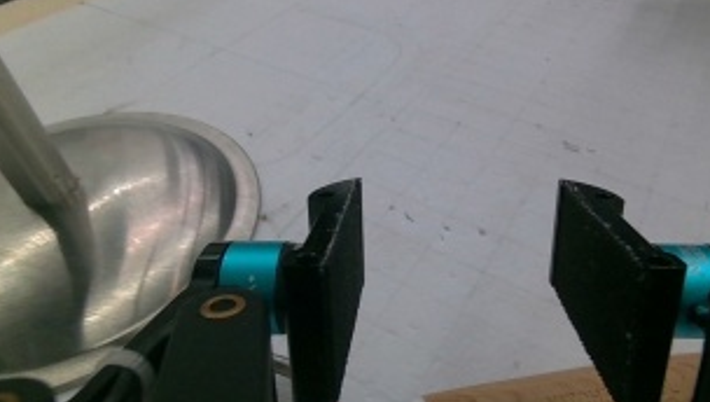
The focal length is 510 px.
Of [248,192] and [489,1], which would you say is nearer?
[248,192]

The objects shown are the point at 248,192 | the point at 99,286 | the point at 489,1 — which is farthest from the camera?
the point at 489,1

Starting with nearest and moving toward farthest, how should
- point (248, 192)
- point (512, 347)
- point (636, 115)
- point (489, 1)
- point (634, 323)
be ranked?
point (634, 323)
point (512, 347)
point (248, 192)
point (636, 115)
point (489, 1)

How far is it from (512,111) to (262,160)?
0.130 m

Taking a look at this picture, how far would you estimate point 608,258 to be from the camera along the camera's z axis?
0.260 feet

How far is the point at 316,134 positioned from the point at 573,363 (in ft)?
0.511

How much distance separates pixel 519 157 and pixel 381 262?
90 mm

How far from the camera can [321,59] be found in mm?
305

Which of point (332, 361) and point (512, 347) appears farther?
point (512, 347)

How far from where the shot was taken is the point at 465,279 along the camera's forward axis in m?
0.187

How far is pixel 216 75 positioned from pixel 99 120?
6.6 centimetres

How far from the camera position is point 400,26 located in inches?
13.04

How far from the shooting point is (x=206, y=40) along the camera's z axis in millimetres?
325

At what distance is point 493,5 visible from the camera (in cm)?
35.0

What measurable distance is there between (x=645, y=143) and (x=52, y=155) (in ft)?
0.840

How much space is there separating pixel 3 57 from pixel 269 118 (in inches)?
6.91

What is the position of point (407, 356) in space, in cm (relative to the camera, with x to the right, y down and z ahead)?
(1.8, 5.1, 16.7)

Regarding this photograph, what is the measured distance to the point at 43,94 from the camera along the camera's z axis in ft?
0.946

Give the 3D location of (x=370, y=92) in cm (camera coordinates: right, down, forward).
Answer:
(0.9, -5.9, 27.8)

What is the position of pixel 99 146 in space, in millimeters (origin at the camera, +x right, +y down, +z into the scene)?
(-115, -25, 243)

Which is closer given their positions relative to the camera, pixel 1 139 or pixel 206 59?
pixel 1 139

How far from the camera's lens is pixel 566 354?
0.163 meters

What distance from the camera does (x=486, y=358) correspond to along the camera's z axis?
0.538 ft
